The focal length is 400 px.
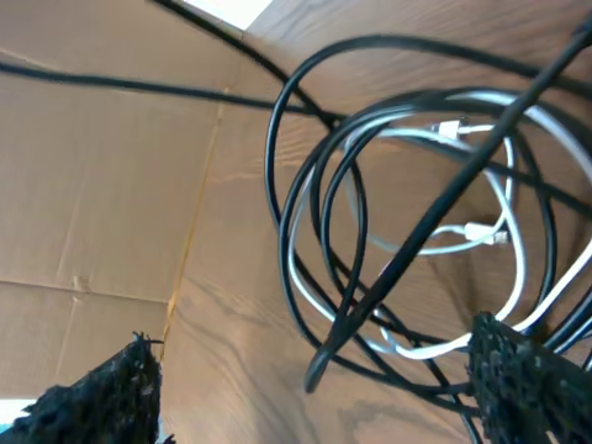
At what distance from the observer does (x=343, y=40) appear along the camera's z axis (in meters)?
0.449

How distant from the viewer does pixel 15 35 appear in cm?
67.2

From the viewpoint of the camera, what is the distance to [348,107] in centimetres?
40.6

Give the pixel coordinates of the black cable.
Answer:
[274, 162]

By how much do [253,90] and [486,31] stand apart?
47.6 centimetres

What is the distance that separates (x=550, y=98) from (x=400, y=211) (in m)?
0.121

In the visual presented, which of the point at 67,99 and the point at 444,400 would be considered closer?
the point at 444,400

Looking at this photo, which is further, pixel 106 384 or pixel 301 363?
pixel 301 363

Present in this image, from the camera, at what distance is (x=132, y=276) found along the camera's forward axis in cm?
77.3

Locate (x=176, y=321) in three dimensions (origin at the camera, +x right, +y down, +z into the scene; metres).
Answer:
(-0.228, 0.190, 0.769)

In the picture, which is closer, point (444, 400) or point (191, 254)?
point (444, 400)

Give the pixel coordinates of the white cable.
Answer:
[419, 352]

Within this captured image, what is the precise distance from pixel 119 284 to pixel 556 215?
74.3 cm

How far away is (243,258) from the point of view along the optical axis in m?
0.554

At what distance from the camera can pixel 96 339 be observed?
752mm

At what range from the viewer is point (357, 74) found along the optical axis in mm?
405

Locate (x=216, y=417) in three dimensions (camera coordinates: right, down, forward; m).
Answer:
(-0.101, 0.249, 0.510)

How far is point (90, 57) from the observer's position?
0.724m

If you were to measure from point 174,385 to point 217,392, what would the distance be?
0.206 m
